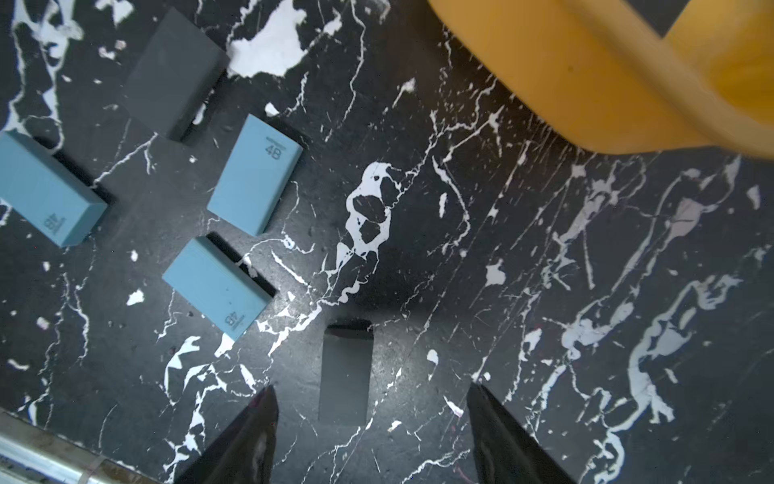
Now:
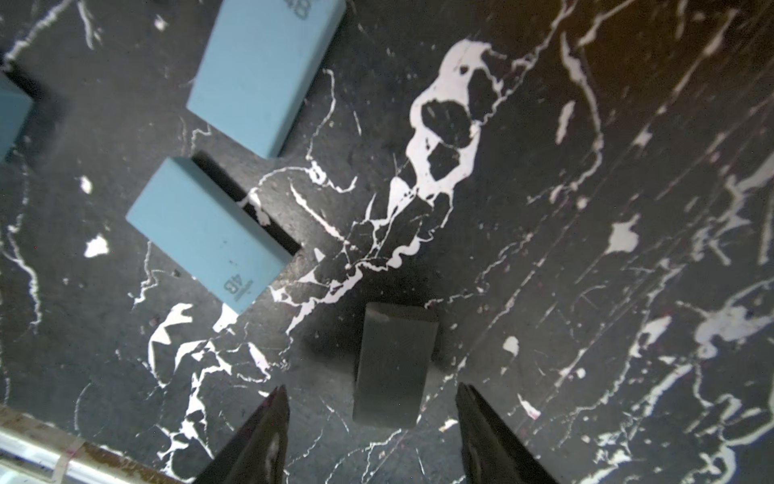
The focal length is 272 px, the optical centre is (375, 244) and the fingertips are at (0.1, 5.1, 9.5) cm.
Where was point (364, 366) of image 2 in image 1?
[325, 378]
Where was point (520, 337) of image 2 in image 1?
[438, 349]
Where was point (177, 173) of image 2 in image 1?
[196, 246]
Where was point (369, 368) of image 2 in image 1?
[329, 378]
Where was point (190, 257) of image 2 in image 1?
[202, 301]
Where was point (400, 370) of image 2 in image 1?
[350, 377]
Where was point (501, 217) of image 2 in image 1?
[412, 265]
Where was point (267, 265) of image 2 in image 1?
[255, 304]
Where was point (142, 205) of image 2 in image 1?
[174, 267]
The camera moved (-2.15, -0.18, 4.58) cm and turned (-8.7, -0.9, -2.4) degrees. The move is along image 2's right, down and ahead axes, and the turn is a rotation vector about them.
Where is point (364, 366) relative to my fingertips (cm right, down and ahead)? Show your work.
Match in image 1: (325, 378)
Lens distortion: small, but non-square pixels can throw off triangulation
Estimated depth ≈ 9.6 cm
Right of the camera ≈ -0.4 cm
Down from the camera ≈ 4.0 cm
Offset = (right, down, depth) − fingertips = (-0.4, 4.0, 9.6) − (0.1, 5.1, 9.5) = (-0.5, -1.1, 0.1) cm
Would the fingertips close on that exact spot? maybe
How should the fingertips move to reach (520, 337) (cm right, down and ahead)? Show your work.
Match in image 1: (438, 349)
Lens distortion: small
Corrected for the turn = (438, 349) rotated by (8.7, 0.9, 2.4) degrees = (436, 307)
Shift in x = 436 − 520 = -84 px
Pixels from centre = 436 − 375 = 61 px
Depth = (focal length × move right − pixels from centre × move ahead) / shift = (272 × (-2.15) − 61 × 4.58) / (-84) = (-584.8 − 279.38) / (-84) = -864.18 / (-84) = 10.3 cm
Right of the camera ≈ 5.5 cm
Down from the camera ≈ 3.3 cm
Offset = (right, down, depth) − fingertips = (5.5, 3.3, 10.3) − (0.1, 5.1, 9.5) = (5.4, -1.8, 0.8) cm
Would the fingertips close on that exact spot? no
